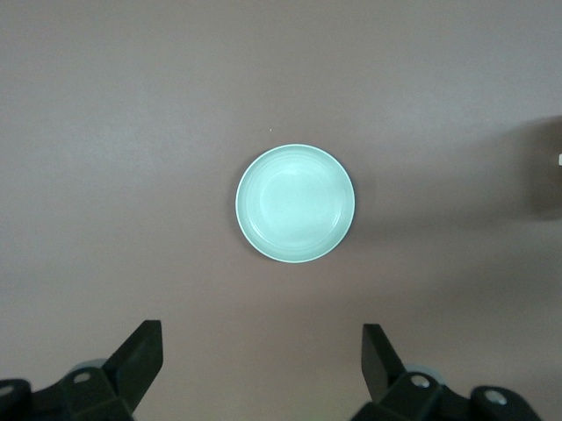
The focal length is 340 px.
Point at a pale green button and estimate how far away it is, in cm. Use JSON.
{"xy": [295, 197], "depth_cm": 53.6}
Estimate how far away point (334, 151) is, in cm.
52.8
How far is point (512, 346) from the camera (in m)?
0.58
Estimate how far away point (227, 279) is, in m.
0.56
